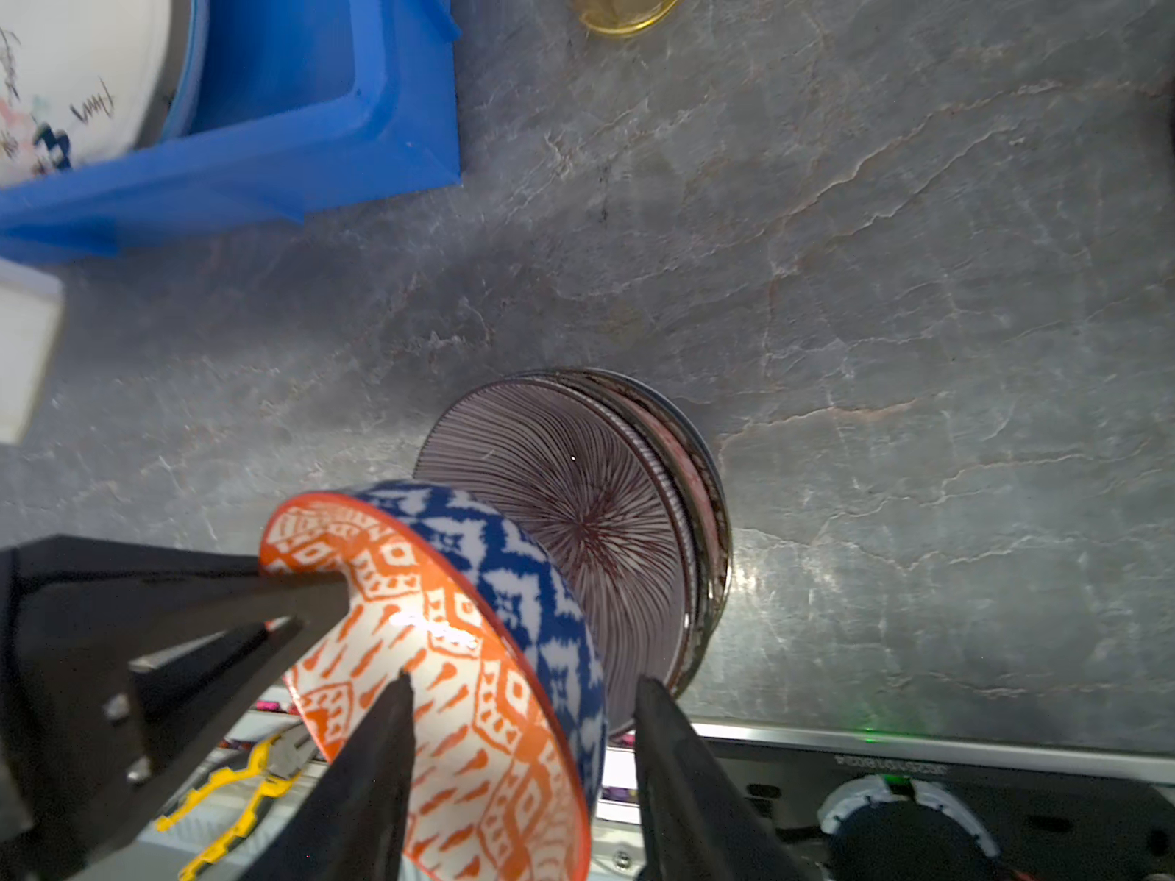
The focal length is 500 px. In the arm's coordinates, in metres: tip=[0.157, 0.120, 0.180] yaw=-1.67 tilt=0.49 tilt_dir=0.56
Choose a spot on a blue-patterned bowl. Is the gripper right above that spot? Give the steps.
Blue-patterned bowl: pixel (508, 568)
Going straight down, the gripper lands at: (530, 683)
Offset right in the image ≈ -0.008 m
Offset up in the image ≈ 0.018 m
Image right, in the arm's axes = (cos(yaw), sin(yaw)) = (cos(-1.67), sin(-1.67)) = (-0.099, -0.995)
Image up, in the arm's axes = (-sin(yaw), cos(yaw)) = (0.995, -0.099)
Move = offset right × image right + offset up × image up = -0.008 × (-0.099, -0.995) + 0.018 × (0.995, -0.099) = (0.019, 0.006) m
Goal = tip + move = (0.157, 0.120) + (0.019, 0.006) = (0.176, 0.126) m
Distance to move = √(0.019² + 0.006²) = 0.01992 m
Lined up (within 0.02 m)? 0.01992 < 0.02, so yes
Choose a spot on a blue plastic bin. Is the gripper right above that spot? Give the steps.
Blue plastic bin: pixel (327, 108)
Going straight down, the gripper lands at: (530, 683)
Offset right in the image ≈ -0.092 m
Offset up in the image ≈ 0.148 m
Image right, in the arm's axes = (cos(yaw), sin(yaw)) = (cos(-1.67), sin(-1.67)) = (-0.099, -0.995)
Image up, in the arm's axes = (-sin(yaw), cos(yaw)) = (0.995, -0.099)
Move = offset right × image right + offset up × image up = -0.092 × (-0.099, -0.995) + 0.148 × (0.995, -0.099) = (0.156, 0.077) m
Goal = tip + move = (0.157, 0.120) + (0.156, 0.077) = (0.313, 0.197) m
Distance to move = √(0.156² + 0.077²) = 0.174 m
Lined up (within 0.02 m)? 0.174 ≥ 0.02, so no
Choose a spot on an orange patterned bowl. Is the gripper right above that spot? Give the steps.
Orange patterned bowl: pixel (498, 816)
Going straight down, the gripper lands at: (530, 683)
Offset right in the image ≈ -0.022 m
Offset up in the image ≈ -0.064 m
Image right, in the arm's axes = (cos(yaw), sin(yaw)) = (cos(-1.67), sin(-1.67)) = (-0.099, -0.995)
Image up, in the arm's axes = (-sin(yaw), cos(yaw)) = (0.995, -0.099)
Move = offset right × image right + offset up × image up = -0.022 × (-0.099, -0.995) + (-0.064) × (0.995, -0.099) = (-0.062, 0.028) m
Goal = tip + move = (0.157, 0.120) + (-0.062, 0.028) = (0.095, 0.148) m
Distance to move = √((-0.062)² + 0.028²) = 0.068 m
Lined up (within 0.02 m)? 0.068 ≥ 0.02, so no
